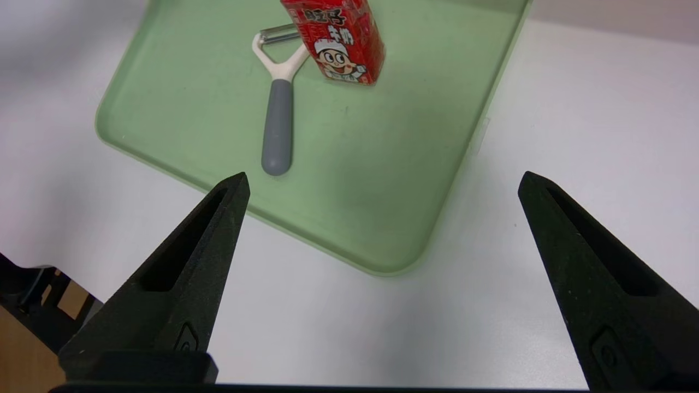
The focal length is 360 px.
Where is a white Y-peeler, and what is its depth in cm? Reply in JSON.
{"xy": [277, 143], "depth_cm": 29.2}
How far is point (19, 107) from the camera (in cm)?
44.5
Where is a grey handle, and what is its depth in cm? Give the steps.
Location: (280, 107)
Edges: (265, 126), (291, 128)
Apparent size = √((291 - 265)² + (128 - 126)²) = 26 px
Real size ≈ 2.3 cm
Distance = focal length · real size / apparent size = 360 · 2.3 / 26 = 31.8 cm
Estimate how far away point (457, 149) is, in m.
0.265
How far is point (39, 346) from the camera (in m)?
0.474
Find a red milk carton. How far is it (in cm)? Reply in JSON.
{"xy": [336, 23], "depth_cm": 23.3}
